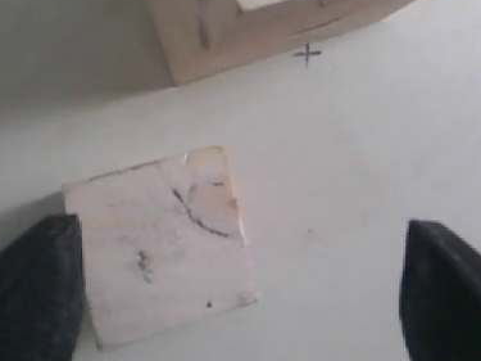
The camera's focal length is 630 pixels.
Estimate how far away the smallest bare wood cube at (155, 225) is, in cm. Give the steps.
Actual span ≈ 3.8 cm
Edge pixels: (139, 166), (182, 324)
Span in the image = √((182 - 139)² + (324 - 166)²) = 164 px
Distance = focal length · actual span / span in the image = 630 · 3.8 / 164 = 14.6 cm
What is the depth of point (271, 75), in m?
0.205
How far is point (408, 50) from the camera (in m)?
0.220
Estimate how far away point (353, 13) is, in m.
0.176
